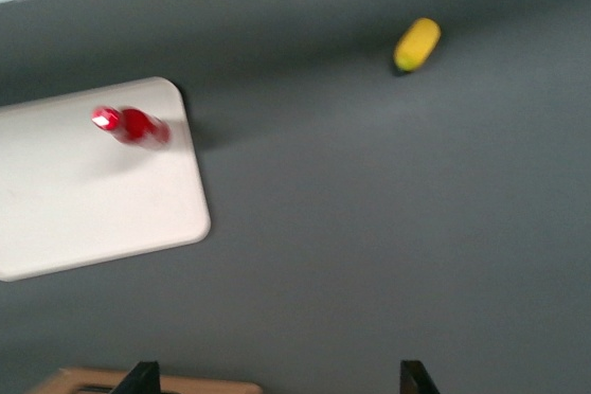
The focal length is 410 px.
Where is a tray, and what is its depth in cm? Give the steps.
Position in the image: (75, 196)
Edge pixels: (62, 97), (96, 263)
Apparent size = √((96 - 62)² + (263 - 97)²) = 169 px
Actual size ≈ 26.9 cm
Distance from the camera = focal length · actual size / apparent size = 410 · 26.9 / 169 = 65.3 cm
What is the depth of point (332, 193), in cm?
68.2
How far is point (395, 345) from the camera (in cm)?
71.9
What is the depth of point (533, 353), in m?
0.74
